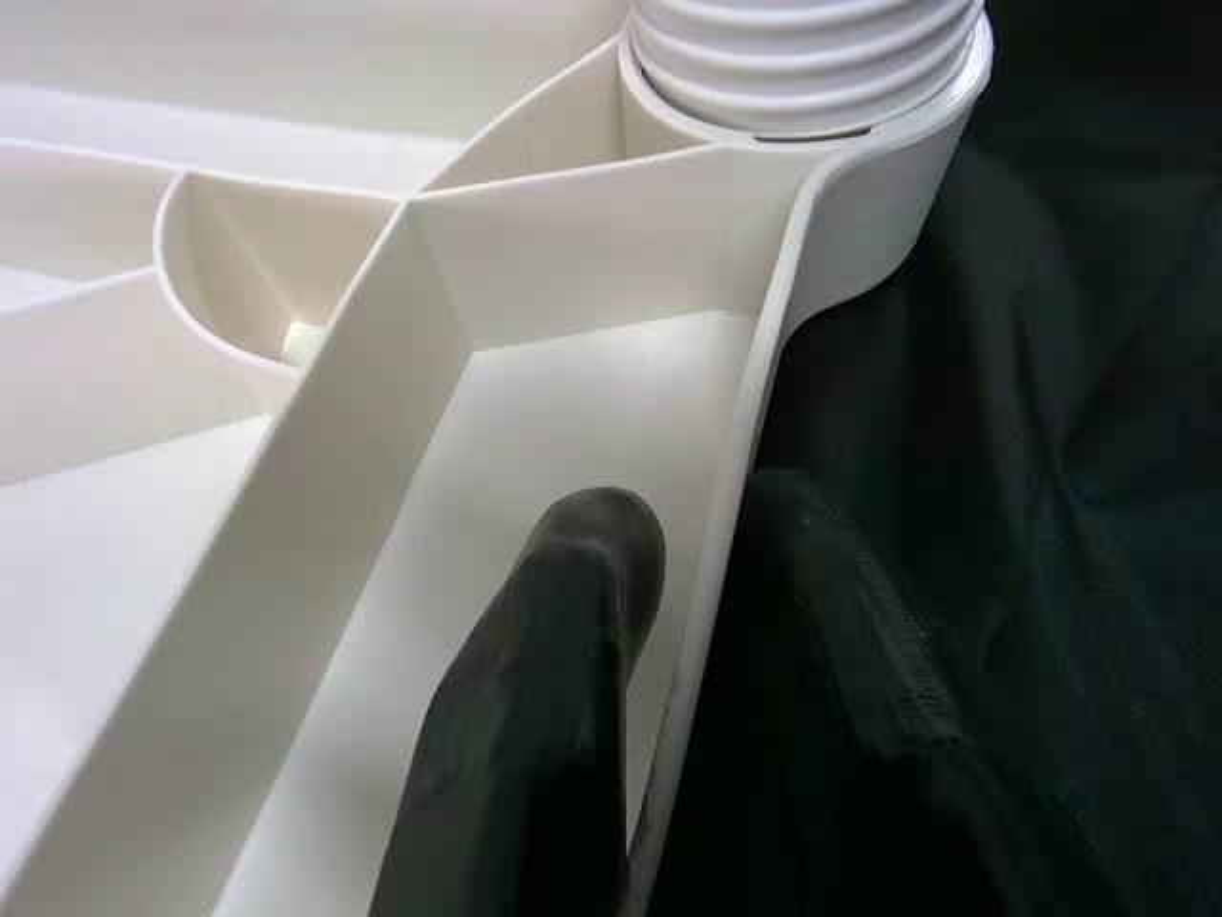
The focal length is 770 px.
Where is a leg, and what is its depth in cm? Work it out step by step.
Location: (812, 58)
Opposite edges: (642, 70), (951, 70)
Span in the image = 951 − 642 = 309 px
True span ≈ 4.4 cm
Distance from the camera = focal length × true span / span in the image = 770 × 4.4 / 309 = 11.0 cm
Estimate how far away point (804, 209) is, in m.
0.105
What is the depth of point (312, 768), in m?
0.119
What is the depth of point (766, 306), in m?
0.098
